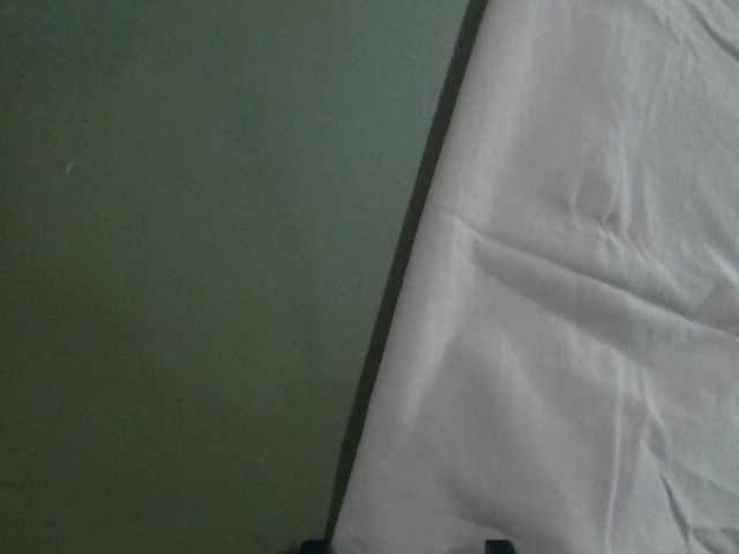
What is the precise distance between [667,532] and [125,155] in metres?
0.214

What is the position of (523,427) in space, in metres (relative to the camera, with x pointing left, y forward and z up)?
(-0.050, 0.174, -0.048)

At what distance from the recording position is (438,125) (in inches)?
7.07

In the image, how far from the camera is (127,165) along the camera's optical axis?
14.9cm

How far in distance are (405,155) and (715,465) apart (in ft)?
0.526

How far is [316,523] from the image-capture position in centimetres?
15.4

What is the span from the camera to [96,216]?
145 millimetres

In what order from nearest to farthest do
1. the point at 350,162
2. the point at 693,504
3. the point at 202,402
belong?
the point at 202,402 → the point at 350,162 → the point at 693,504

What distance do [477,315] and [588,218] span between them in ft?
0.188

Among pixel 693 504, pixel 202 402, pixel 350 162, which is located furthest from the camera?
pixel 693 504

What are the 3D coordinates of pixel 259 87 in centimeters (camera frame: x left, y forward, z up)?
(3.3, 16.2, 5.8)

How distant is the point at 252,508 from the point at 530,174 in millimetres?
138

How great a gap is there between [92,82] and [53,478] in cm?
10.6

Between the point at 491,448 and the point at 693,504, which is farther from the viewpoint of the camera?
the point at 693,504

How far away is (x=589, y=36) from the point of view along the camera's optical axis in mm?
201

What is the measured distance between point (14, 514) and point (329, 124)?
0.445 ft

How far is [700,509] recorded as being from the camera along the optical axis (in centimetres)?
19.2

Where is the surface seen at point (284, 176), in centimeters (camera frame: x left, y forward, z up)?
(2.6, 16.2, 3.1)

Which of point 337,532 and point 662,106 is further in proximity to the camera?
point 662,106

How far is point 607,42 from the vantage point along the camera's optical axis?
0.203 meters

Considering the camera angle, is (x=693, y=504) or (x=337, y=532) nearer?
(x=337, y=532)

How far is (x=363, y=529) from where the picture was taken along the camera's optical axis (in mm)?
157

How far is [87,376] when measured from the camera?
0.140m
